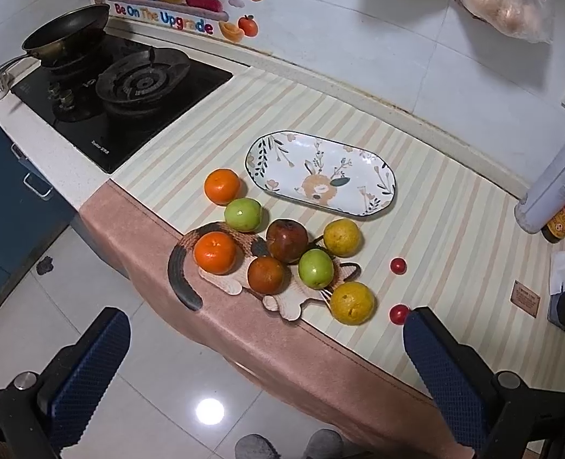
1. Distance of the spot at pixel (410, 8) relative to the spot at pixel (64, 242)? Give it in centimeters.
165.7 cm
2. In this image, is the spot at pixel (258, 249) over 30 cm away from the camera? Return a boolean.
true
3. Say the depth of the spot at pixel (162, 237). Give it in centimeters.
54.8 cm
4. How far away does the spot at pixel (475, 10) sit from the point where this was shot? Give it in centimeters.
34.1 cm
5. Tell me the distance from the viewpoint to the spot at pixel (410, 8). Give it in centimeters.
48.1 cm
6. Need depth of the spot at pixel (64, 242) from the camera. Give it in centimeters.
138.5 cm
